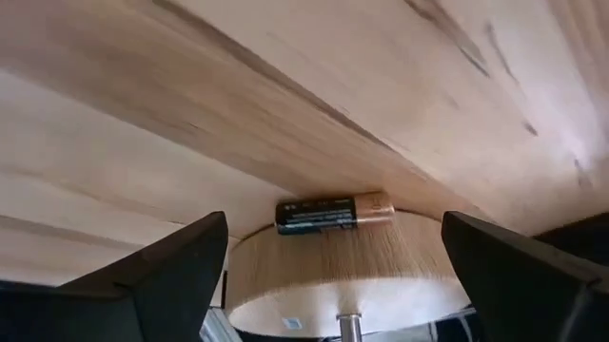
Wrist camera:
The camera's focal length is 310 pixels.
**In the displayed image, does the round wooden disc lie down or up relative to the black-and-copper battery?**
down

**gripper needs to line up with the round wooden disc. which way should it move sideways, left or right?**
right

